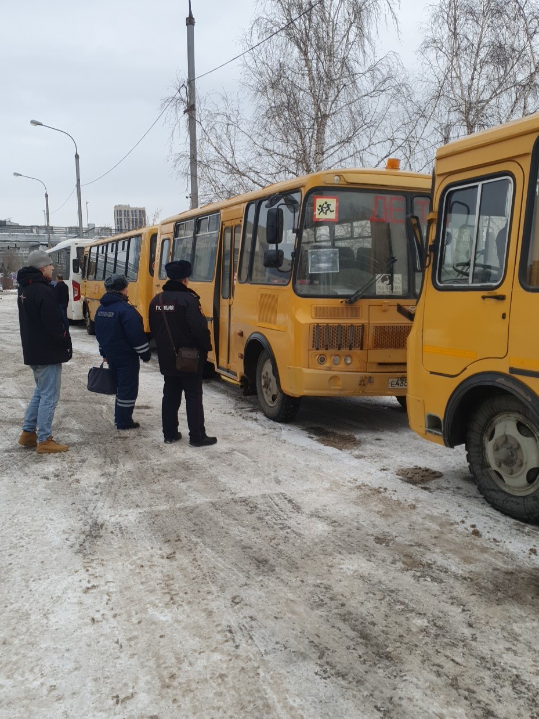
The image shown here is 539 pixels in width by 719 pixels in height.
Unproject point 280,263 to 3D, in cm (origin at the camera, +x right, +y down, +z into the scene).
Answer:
(12, -107, 730)

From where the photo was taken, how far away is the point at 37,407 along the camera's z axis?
6.41 meters

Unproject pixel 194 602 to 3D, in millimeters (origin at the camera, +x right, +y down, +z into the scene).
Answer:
(-391, 1269, 3420)

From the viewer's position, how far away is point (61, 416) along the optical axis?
26.2ft

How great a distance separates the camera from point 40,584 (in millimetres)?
3605

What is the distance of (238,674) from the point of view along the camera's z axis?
2804 millimetres

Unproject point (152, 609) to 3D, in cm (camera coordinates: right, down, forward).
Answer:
(-60, 128, 335)

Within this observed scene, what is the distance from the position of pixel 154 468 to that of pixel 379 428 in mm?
2837

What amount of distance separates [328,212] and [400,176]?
980 mm

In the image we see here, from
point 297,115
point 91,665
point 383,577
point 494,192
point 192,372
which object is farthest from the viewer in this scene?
point 297,115

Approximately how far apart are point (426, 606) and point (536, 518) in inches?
57.9

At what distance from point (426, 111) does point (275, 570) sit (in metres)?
16.1

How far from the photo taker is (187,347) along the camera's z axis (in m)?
6.48

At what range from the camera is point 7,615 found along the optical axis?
3.28 meters

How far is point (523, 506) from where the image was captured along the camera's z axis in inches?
178

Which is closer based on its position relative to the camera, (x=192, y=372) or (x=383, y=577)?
(x=383, y=577)

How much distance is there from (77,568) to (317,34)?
57.3 feet

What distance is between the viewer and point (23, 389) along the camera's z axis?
9.93 meters

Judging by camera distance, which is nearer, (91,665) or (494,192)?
(91,665)

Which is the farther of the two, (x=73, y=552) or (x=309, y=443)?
(x=309, y=443)

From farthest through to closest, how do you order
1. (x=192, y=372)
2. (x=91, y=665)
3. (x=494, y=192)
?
(x=192, y=372)
(x=494, y=192)
(x=91, y=665)

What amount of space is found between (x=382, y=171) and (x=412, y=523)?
13.8 feet

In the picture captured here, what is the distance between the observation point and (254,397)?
9.60m
